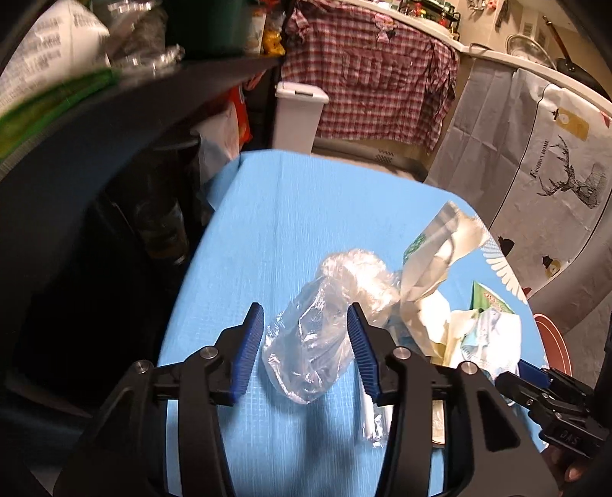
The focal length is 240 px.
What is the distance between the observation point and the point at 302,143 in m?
0.87

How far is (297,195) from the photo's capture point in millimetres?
290

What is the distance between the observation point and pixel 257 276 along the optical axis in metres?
0.20

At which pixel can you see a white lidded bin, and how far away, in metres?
(298, 114), 0.757 metres

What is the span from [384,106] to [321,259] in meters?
1.01

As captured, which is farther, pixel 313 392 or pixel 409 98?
pixel 409 98

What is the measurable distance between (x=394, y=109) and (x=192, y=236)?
101.6 centimetres

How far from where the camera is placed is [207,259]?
20.0cm

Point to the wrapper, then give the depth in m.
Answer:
[440,252], 0.131 m

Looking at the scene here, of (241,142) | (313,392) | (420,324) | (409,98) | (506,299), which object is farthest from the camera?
(409,98)

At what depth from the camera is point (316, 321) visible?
13.0 cm

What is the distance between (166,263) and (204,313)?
211mm

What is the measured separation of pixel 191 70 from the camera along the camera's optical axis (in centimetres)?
12.8

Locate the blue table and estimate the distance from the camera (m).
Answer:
(291, 214), 0.263 m

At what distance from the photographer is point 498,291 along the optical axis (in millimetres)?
252

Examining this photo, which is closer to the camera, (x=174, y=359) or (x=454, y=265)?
(x=174, y=359)

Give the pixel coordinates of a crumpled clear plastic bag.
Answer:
(318, 337)

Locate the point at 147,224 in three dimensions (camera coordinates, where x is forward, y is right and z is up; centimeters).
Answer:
(28.5, -23.1, 3.6)

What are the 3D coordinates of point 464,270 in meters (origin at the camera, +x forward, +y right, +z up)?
(0.267, 0.215, -0.029)

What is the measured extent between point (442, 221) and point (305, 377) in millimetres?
137

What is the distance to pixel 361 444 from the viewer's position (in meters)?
0.12
